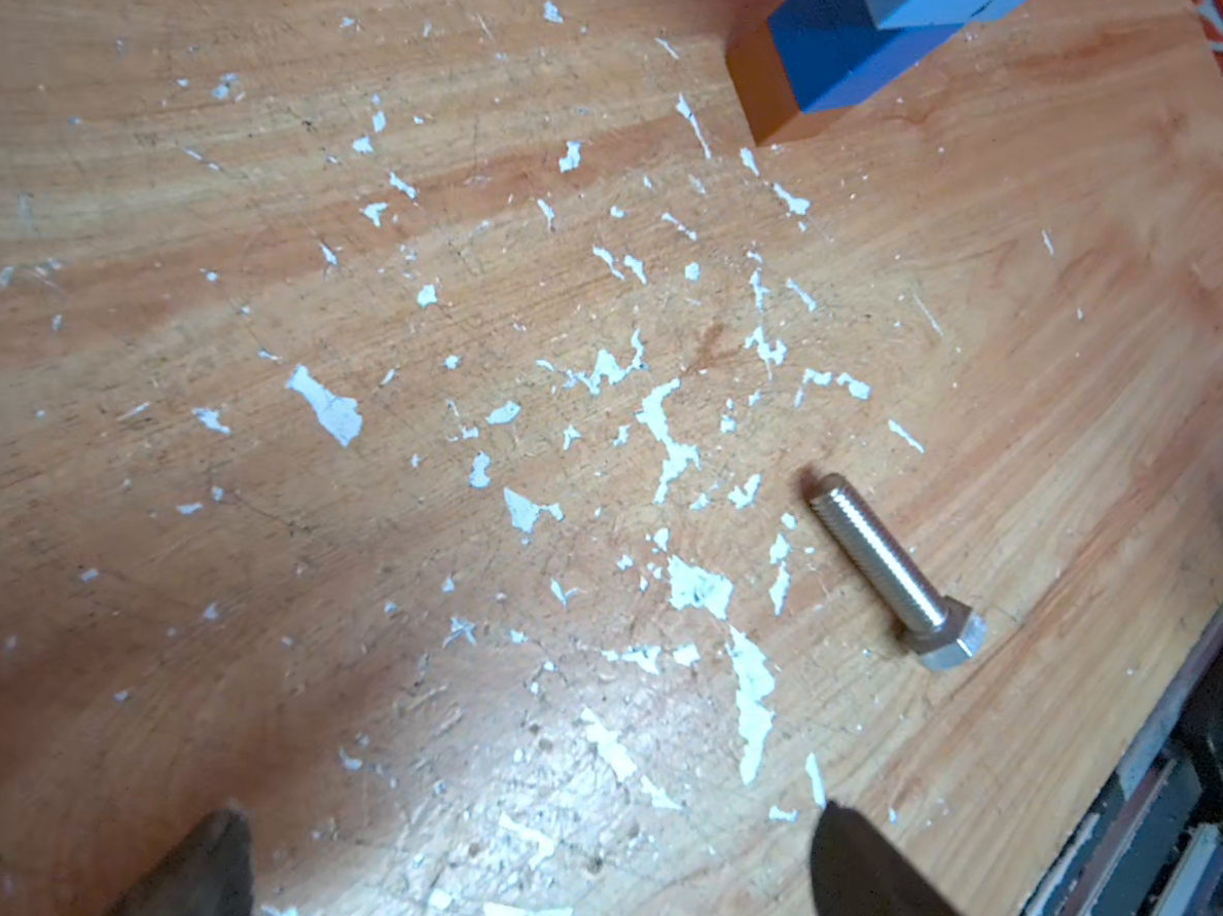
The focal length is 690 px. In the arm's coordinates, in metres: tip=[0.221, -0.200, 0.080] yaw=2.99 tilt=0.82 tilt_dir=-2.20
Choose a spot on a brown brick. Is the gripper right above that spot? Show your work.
Brown brick: at (763, 96)
Going straight down, the gripper lands at: (393, 763)
Offset right in the image ~ 0.117 m
Offset up in the image ~ 0.190 m
Image right, in the arm's axes = (cos(yaw), sin(yaw)) = (cos(2.99), sin(2.99)) = (-0.989, 0.151)
Image up, in the arm's axes = (-sin(yaw), cos(yaw)) = (-0.151, -0.989)
Move = offset right * image right + offset up * image up = 0.117 * (-0.989, 0.151) + 0.190 * (-0.151, -0.989) = (-0.144, -0.170) m
New position = tip + move = (0.221, -0.200) + (-0.144, -0.170) = (0.077, -0.370) m
Distance to move = sqrt((-0.144)**2 + (-0.170)**2) = 0.223 m
Lined up (within 0.02 m)? 0.223 >= 0.02, so no
